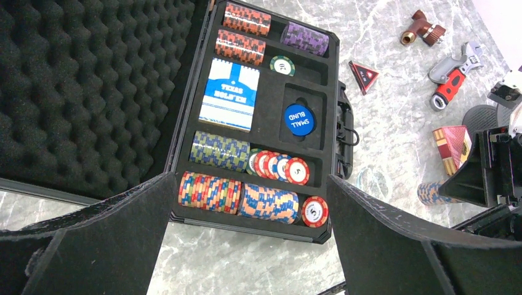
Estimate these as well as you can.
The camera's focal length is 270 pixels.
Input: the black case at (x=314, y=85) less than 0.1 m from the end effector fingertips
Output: No.
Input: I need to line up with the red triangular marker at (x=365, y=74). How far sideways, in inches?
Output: 7.8 in right.
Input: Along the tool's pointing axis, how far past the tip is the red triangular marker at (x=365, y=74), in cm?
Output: 34.3 cm.
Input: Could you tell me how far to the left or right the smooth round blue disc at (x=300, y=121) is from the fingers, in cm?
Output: 6.2 cm right.
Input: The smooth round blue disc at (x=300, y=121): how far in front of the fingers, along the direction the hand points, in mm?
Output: 197 mm.
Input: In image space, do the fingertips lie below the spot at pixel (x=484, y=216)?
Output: No.
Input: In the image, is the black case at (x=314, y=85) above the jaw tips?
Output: Yes.
